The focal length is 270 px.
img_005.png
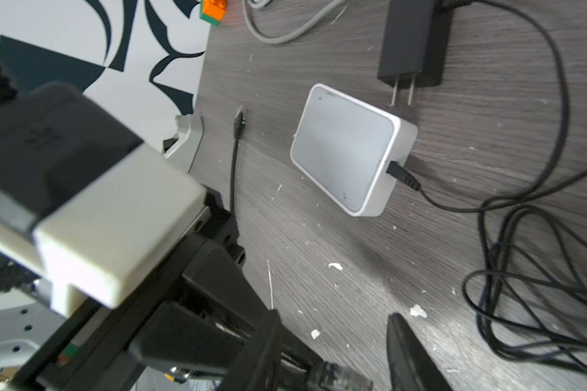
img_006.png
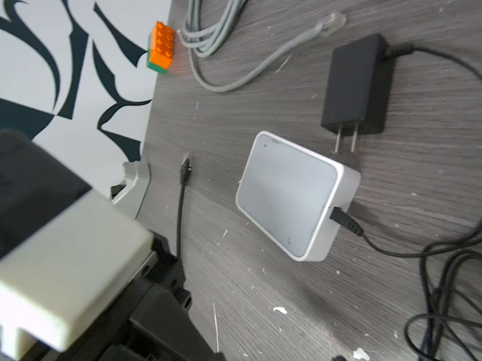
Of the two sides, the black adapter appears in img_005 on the right.
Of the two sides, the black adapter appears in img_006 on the right.
